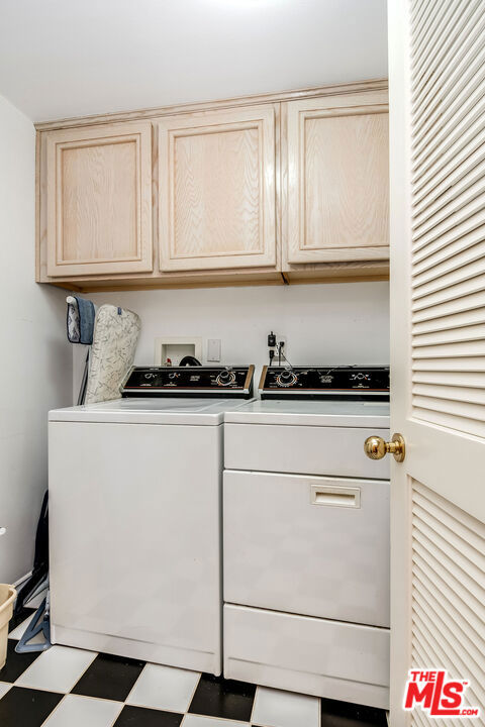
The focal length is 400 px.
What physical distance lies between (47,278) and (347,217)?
1.49 m

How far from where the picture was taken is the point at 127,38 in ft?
4.89

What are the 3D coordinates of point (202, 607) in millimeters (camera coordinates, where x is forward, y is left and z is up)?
(1376, 137, -841)

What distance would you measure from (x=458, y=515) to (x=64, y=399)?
2.15 meters

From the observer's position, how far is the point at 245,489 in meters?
1.36

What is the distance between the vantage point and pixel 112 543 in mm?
1470

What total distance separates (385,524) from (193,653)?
2.69ft

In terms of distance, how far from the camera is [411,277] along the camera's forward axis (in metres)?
0.80

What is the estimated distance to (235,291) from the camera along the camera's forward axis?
86.3 inches

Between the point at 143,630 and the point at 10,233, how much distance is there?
70.3 inches

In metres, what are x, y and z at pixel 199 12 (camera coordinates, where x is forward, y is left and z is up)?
(1.37, 0.15, 1.20)

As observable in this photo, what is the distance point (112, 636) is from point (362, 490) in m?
1.08

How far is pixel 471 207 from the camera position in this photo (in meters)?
0.60

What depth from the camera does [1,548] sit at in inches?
70.7

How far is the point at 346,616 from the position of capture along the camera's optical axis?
127 cm

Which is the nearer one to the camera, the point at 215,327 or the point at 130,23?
the point at 130,23

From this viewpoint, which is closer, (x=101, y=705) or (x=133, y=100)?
(x=101, y=705)

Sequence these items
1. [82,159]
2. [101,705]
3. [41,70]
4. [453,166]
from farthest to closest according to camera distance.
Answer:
[82,159] → [41,70] → [101,705] → [453,166]

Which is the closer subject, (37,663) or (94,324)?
(37,663)

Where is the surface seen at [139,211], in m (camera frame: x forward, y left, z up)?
(1.92, 0.49, 0.73)

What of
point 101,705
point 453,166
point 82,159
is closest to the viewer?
point 453,166

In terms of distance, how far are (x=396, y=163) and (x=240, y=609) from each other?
1.40 meters

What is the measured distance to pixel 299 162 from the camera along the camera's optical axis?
178cm
